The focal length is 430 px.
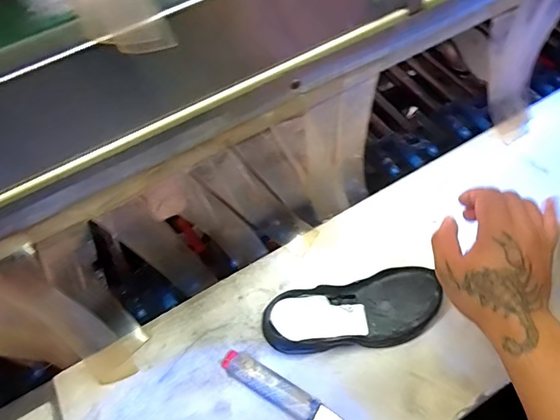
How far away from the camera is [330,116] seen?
18.91 inches

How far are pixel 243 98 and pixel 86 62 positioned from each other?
12.5 cm

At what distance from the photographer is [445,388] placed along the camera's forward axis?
434 mm

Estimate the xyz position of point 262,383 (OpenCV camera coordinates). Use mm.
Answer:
(-15, 192, 477)

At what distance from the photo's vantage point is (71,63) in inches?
13.75

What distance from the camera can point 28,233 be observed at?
0.42m

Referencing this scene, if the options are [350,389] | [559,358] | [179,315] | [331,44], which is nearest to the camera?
[559,358]

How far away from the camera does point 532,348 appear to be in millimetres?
302

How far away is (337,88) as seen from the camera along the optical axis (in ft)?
1.48

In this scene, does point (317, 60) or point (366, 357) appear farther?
point (366, 357)

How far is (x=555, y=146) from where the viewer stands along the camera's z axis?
1.854 ft

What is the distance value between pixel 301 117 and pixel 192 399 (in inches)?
13.17

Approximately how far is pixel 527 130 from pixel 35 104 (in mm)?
593

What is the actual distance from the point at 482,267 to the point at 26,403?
536 mm

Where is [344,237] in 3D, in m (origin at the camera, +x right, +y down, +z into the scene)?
(0.092, 0.037, 0.575)

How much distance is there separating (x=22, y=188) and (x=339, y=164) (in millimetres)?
328

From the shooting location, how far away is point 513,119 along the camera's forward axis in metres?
0.61

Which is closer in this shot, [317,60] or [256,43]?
[317,60]

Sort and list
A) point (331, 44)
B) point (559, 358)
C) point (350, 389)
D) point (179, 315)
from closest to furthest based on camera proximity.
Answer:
1. point (559, 358)
2. point (331, 44)
3. point (350, 389)
4. point (179, 315)

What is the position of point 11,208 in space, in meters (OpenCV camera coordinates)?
(-0.211, 0.001, 0.402)

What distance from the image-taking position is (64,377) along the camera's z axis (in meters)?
0.56

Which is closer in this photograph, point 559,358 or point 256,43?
point 559,358

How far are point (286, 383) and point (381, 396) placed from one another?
0.346ft
